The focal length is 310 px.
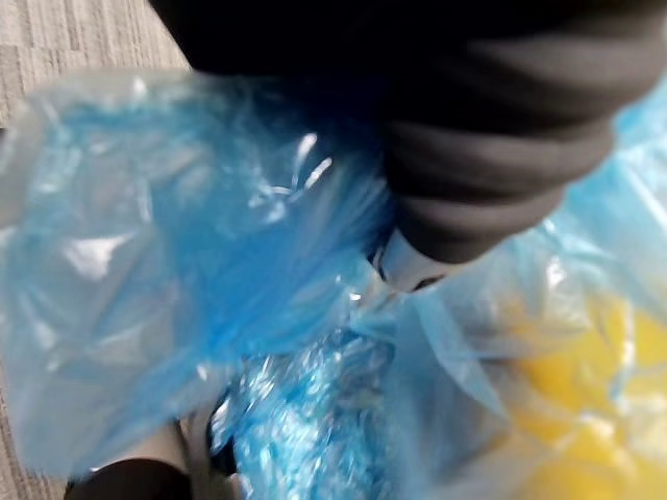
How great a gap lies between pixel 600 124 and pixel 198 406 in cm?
18.2

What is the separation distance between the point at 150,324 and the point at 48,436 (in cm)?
8.3

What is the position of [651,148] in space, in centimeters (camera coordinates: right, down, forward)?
(13.2, -4.7, 13.5)

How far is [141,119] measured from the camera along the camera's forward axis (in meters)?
0.080

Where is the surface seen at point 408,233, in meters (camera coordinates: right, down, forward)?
(0.013, -0.005, 0.064)

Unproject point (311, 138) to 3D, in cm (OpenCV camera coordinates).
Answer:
(-0.7, -2.6, 6.9)

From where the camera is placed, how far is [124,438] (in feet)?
0.477

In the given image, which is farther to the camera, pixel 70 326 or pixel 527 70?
pixel 70 326

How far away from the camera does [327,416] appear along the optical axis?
0.610 feet

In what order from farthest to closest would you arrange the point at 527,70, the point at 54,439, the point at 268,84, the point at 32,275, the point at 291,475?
the point at 291,475, the point at 54,439, the point at 32,275, the point at 268,84, the point at 527,70

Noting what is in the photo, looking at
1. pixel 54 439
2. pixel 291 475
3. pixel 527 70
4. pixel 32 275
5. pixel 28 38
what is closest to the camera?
pixel 527 70

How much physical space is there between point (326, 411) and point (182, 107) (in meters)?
0.170

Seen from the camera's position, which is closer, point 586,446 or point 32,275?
point 32,275

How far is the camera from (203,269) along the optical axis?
0.090 m

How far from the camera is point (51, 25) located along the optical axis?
457 millimetres

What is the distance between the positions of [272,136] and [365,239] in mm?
32

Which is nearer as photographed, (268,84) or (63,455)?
(268,84)

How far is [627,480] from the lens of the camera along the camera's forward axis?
12.8 centimetres

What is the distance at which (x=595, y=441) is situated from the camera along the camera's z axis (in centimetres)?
13.7

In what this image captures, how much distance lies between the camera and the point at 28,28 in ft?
1.458

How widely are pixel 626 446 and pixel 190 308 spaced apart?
184 mm

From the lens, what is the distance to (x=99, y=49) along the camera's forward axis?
19.12 inches
